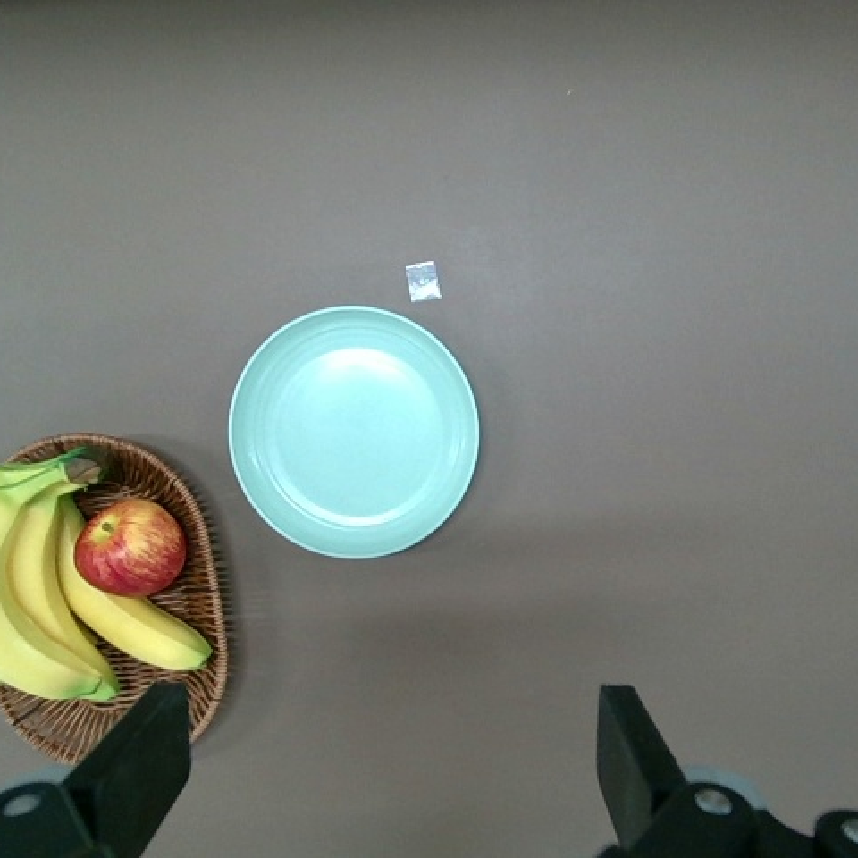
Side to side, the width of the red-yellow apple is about 74 mm.
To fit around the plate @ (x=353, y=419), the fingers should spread 197 mm.
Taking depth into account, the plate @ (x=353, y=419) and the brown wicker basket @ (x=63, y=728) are 364 mm apart.
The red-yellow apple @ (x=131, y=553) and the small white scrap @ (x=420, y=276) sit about 306 mm from each other.
